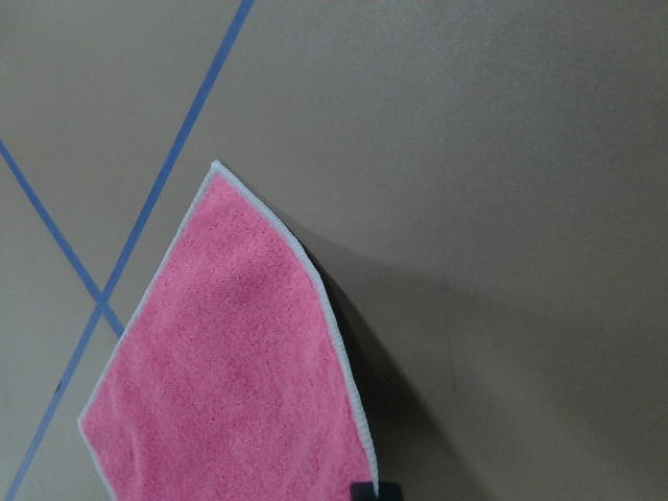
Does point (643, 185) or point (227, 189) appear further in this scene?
point (227, 189)

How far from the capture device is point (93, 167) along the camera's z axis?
38.9 centimetres

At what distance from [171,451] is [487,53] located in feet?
0.954

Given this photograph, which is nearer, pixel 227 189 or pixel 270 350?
pixel 270 350

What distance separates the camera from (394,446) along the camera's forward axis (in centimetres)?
22.5

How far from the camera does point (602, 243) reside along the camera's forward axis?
18.2cm

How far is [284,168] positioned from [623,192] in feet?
0.551

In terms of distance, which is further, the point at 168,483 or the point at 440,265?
the point at 168,483

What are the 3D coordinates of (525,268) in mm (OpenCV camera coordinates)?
(79, 8, 198)

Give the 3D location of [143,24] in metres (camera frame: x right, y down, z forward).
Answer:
(-0.143, -0.168, 0.360)

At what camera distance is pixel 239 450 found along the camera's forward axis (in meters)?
0.269

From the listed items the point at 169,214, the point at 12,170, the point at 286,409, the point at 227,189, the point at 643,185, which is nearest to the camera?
the point at 643,185

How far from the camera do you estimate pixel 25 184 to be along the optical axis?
1.494 ft

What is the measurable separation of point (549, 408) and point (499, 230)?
0.243 ft

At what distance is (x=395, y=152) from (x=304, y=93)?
71mm

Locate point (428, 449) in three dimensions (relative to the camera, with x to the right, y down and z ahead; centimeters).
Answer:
(4.2, 9.0, 21.6)

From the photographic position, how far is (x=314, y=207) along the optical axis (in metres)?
0.260

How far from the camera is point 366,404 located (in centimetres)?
23.4

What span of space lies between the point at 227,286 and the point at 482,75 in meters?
0.178

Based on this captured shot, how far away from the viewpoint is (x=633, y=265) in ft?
0.579

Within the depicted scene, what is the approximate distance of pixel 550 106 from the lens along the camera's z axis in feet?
0.640

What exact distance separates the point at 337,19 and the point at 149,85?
16.5 centimetres

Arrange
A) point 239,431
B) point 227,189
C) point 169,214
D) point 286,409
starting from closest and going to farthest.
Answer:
point 286,409 < point 239,431 < point 227,189 < point 169,214
